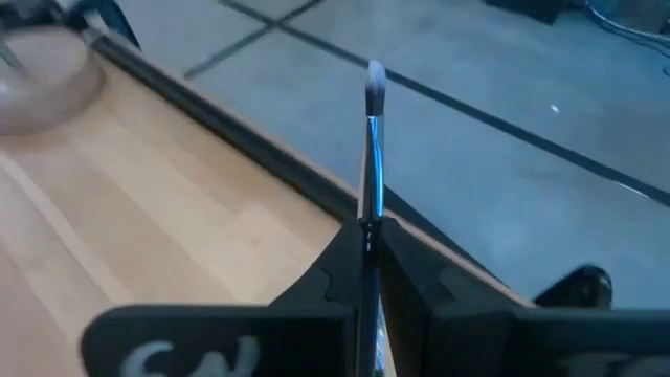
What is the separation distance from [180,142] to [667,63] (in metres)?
2.76

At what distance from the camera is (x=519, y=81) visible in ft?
6.15

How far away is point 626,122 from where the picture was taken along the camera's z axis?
5.535 feet

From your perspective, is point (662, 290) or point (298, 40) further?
point (298, 40)

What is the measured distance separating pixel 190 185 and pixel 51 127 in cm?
18.4

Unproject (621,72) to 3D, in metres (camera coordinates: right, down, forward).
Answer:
(1.652, -0.661, 1.929)

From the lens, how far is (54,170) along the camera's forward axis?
12.86 inches

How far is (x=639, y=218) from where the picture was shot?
1.36 meters

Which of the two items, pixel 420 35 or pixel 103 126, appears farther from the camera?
pixel 420 35

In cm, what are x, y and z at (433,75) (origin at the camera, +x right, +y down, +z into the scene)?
(56.3, -62.5, 189.0)

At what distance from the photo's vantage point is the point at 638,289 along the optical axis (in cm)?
118.9

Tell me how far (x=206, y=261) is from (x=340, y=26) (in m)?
2.22

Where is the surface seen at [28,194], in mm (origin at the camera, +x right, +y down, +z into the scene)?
(-278, 5, 309)

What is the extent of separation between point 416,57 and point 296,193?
193.0cm

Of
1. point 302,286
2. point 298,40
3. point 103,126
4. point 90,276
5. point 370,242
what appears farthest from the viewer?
point 298,40

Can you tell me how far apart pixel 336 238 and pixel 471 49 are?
7.548ft

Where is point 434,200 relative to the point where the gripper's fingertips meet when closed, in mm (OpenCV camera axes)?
(409, 32, 1291)

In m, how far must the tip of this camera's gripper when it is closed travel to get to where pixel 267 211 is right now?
0.20

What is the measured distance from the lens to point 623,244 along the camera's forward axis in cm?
129.0

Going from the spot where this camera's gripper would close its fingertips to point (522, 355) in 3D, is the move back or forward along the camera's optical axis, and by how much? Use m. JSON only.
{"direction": "back", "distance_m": 0.073}

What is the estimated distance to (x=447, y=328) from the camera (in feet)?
0.18

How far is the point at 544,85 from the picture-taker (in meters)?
1.85

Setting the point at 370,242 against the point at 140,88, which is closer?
the point at 370,242

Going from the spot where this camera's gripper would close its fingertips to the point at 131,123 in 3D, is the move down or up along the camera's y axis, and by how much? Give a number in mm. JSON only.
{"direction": "up", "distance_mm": 89}

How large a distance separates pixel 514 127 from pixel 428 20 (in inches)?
41.10

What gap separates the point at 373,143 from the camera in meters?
0.10

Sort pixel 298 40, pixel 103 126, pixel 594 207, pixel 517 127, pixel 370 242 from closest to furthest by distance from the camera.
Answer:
1. pixel 370 242
2. pixel 103 126
3. pixel 594 207
4. pixel 517 127
5. pixel 298 40
